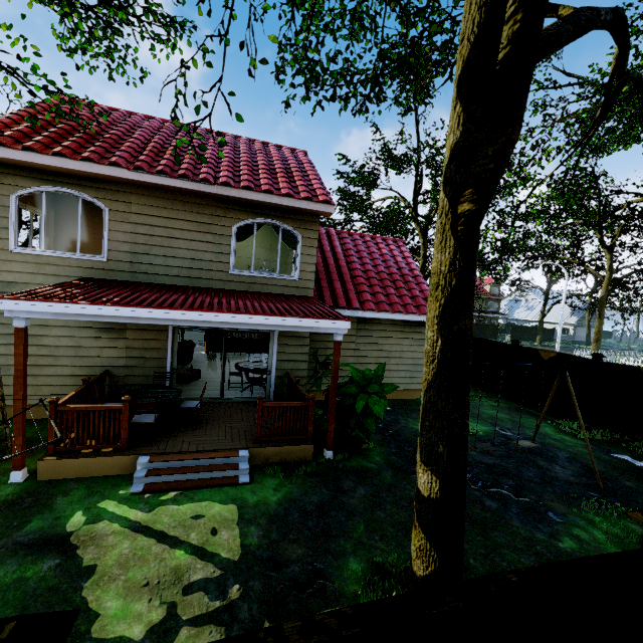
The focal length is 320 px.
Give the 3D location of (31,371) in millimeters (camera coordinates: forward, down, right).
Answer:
(7930, 1227, -7149)

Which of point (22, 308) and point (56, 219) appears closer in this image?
point (22, 308)

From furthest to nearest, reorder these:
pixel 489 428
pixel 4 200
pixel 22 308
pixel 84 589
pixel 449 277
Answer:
1. pixel 489 428
2. pixel 4 200
3. pixel 22 308
4. pixel 84 589
5. pixel 449 277

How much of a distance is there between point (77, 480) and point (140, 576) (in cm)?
276

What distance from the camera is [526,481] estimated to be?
22.6ft

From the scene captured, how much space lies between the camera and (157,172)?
26.4 ft

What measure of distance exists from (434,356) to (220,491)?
482cm

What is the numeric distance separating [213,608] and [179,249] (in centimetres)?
768

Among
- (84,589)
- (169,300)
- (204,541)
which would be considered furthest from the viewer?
(169,300)

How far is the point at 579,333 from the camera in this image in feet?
170

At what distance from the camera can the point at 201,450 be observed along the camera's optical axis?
6.39 metres

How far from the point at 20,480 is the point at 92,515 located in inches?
72.9

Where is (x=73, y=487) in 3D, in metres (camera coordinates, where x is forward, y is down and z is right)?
(5.50, 2.85, -4.24)

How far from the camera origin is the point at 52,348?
802 cm

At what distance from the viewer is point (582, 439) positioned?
955cm

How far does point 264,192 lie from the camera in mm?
8789

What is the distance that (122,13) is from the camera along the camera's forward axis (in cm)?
695

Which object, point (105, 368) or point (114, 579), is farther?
point (105, 368)

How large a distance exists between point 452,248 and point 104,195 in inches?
346

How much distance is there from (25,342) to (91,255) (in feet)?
11.0

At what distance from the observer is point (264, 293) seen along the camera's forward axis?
932 cm

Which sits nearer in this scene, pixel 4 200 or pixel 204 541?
pixel 204 541

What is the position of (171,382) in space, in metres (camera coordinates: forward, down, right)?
(8.98, 1.70, -4.20)
